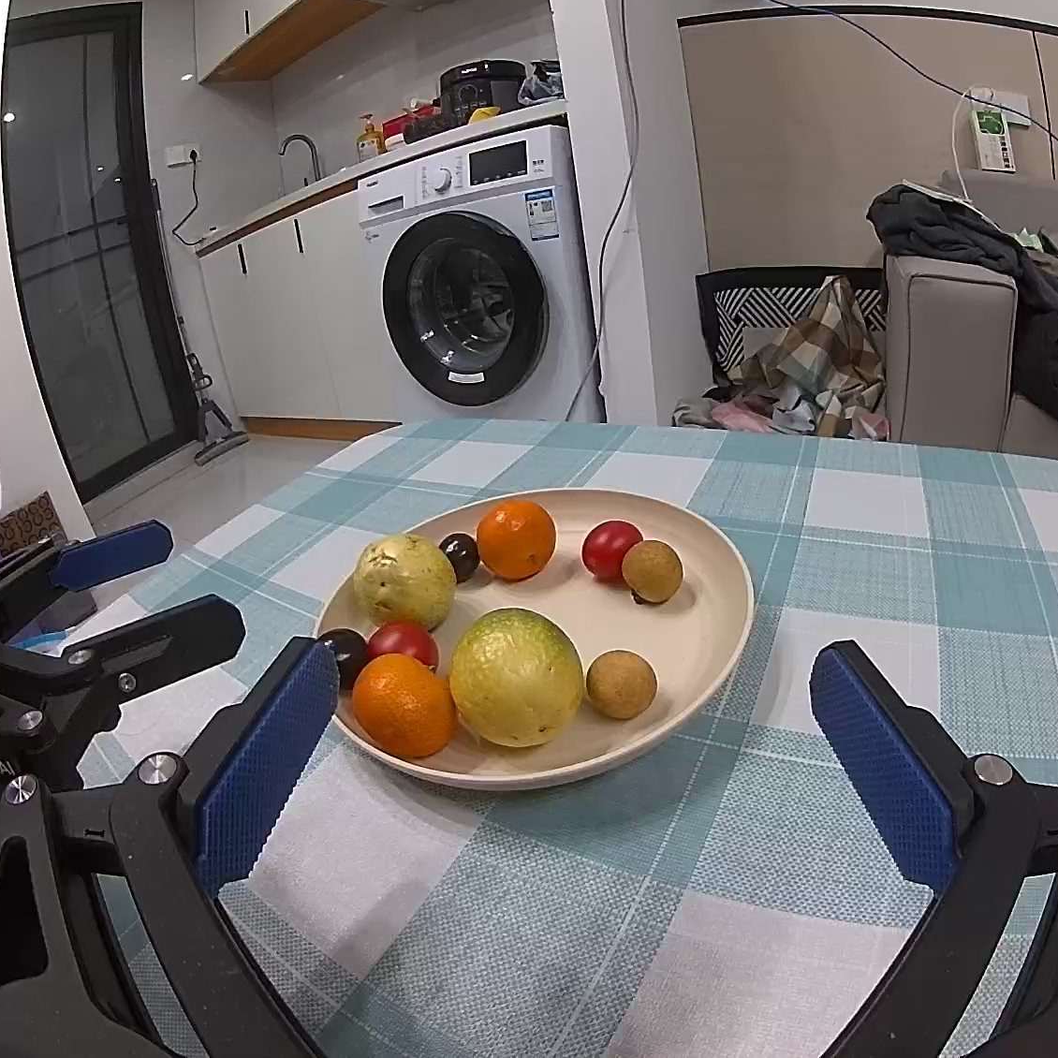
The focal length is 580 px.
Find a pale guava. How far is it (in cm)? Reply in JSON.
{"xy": [513, 667], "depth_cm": 18.2}
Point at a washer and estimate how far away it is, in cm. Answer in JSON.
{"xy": [472, 231], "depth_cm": 117.9}
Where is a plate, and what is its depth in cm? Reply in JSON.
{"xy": [690, 637], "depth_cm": 24.3}
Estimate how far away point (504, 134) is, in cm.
107.2
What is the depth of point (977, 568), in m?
0.249
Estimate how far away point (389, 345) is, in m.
1.604
